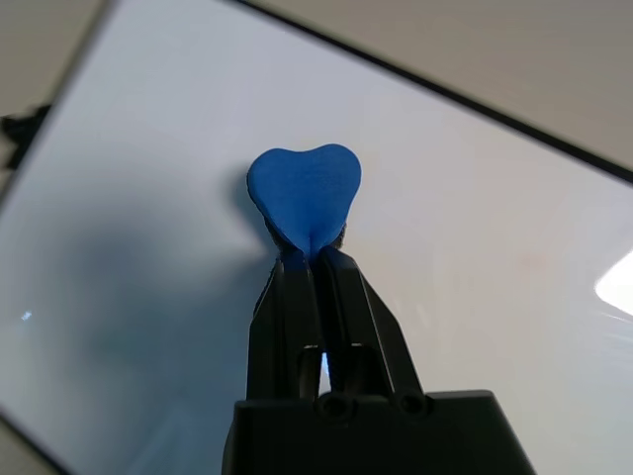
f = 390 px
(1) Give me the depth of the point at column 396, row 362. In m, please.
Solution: Approximately 0.078 meters.
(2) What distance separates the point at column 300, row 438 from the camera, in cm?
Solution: Approximately 6.1 centimeters.
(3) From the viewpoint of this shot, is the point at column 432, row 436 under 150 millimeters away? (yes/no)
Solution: Yes.
